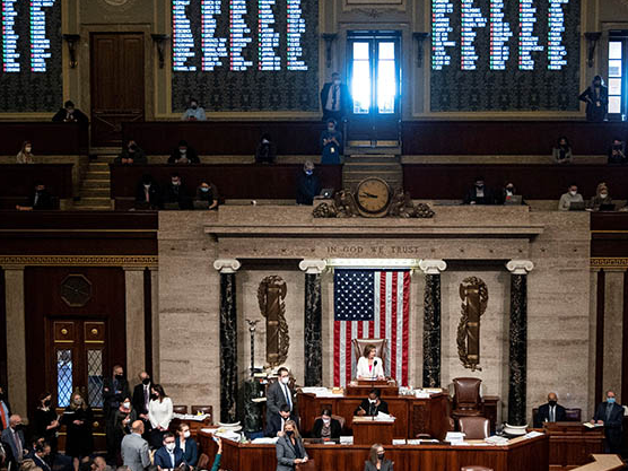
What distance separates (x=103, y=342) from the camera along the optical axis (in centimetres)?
1762

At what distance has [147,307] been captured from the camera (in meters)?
17.5

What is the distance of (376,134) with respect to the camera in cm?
2092

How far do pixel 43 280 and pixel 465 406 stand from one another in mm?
7322

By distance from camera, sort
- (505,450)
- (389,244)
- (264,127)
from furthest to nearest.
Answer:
(264,127), (389,244), (505,450)

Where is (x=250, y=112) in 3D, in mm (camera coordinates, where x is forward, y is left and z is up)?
(21684, 1330, 2572)

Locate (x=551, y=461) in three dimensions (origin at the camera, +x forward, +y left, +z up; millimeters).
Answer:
(15269, -3509, -3333)

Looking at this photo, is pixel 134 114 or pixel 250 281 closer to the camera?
pixel 250 281

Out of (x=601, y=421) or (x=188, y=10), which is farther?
(x=188, y=10)

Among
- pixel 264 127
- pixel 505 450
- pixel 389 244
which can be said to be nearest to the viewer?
pixel 505 450

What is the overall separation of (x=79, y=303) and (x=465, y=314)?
21.2ft

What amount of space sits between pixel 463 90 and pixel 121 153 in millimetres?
7074

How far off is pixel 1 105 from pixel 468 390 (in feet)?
38.7

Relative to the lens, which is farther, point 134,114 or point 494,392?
point 134,114

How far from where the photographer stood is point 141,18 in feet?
71.1

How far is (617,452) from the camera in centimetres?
1625

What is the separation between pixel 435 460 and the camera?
528 inches

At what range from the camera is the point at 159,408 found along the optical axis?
49.4 feet

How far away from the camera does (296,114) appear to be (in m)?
21.7

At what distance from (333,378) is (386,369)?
886 millimetres

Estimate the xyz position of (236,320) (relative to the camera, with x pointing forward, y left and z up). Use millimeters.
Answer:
(17181, 1273, -1396)

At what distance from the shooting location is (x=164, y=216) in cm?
1722

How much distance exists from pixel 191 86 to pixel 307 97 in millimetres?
2459
